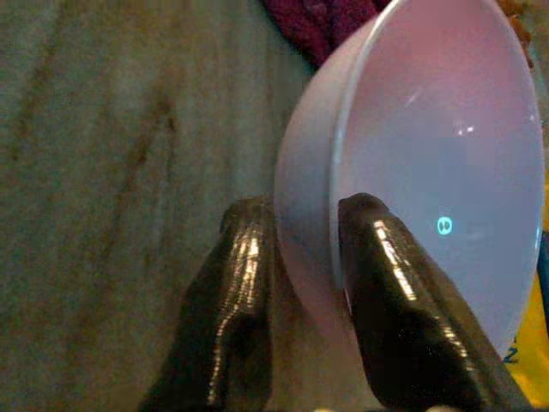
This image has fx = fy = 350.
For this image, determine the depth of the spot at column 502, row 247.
6.8 in
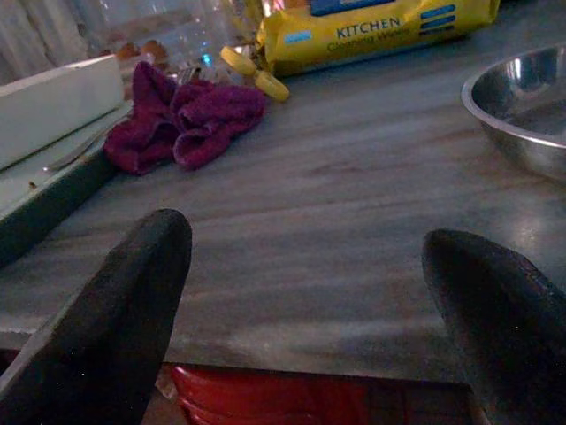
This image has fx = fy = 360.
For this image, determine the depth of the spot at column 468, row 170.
7.1 in
